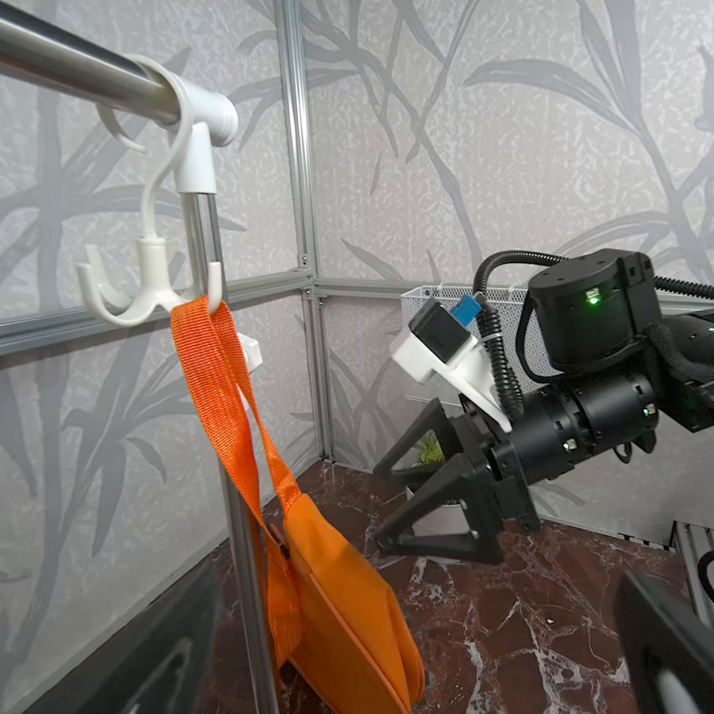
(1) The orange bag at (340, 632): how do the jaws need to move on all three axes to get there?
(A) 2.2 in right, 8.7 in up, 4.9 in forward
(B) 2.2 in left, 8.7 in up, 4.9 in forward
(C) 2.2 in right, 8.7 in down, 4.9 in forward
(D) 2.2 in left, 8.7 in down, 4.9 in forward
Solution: D
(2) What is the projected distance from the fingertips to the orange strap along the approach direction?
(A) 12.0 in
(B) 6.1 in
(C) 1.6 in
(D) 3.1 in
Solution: B
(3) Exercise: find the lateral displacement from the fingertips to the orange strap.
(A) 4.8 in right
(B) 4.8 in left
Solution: B
